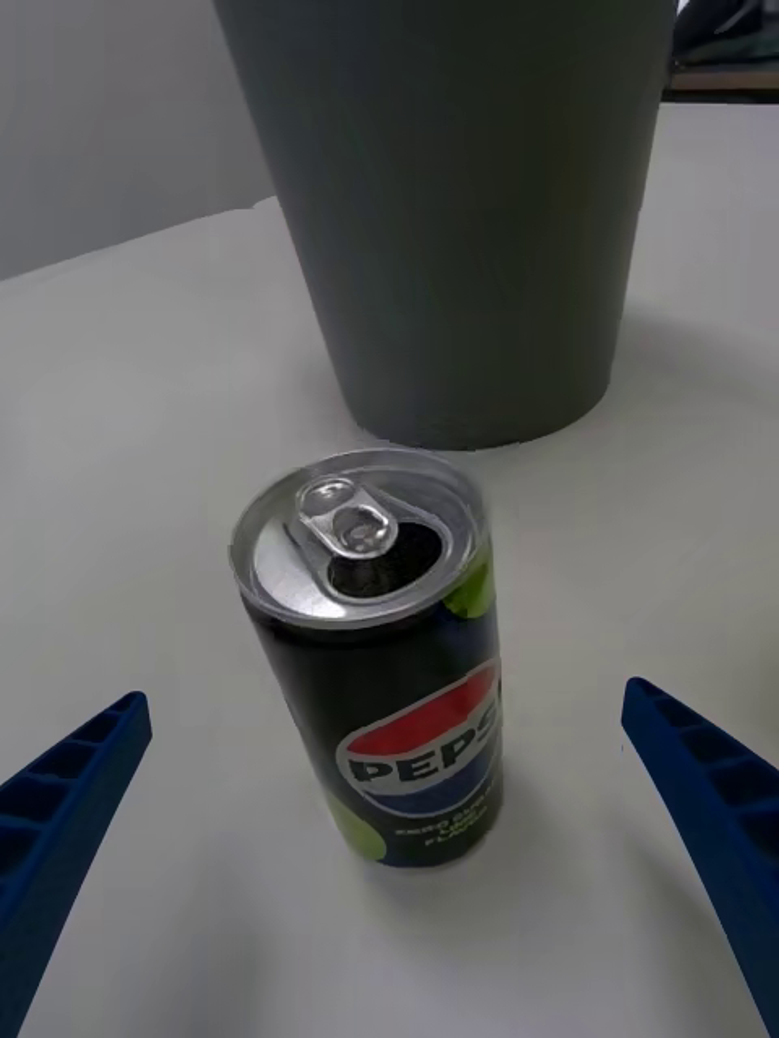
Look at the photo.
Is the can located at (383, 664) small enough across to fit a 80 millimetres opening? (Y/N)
Y
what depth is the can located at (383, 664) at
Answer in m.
0.114 metres
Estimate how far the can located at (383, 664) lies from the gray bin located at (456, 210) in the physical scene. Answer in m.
0.196 metres
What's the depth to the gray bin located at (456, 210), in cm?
24.3 centimetres
